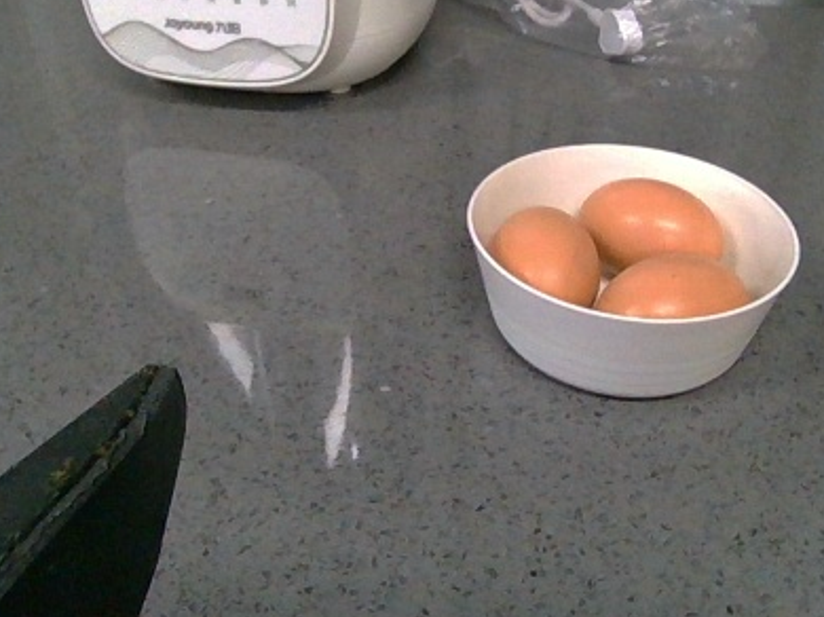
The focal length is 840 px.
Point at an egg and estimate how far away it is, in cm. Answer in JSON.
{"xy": [539, 244], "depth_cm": 30.2}
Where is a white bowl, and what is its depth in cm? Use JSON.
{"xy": [605, 353], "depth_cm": 27.1}
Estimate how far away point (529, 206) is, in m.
0.340
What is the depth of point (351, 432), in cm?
27.9
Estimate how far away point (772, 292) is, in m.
0.268
